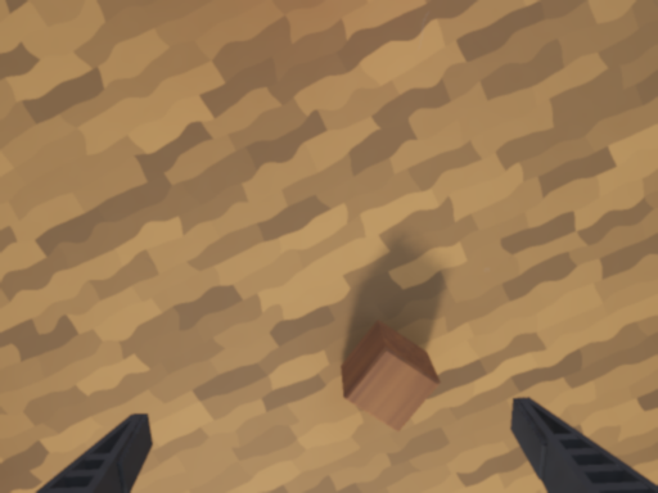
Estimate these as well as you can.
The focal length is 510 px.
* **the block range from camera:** 19 centimetres
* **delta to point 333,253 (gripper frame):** right: 0 centimetres, up: 1 centimetre, forward: 10 centimetres
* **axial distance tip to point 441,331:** 10 centimetres
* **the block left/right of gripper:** right
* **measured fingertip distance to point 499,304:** 12 centimetres
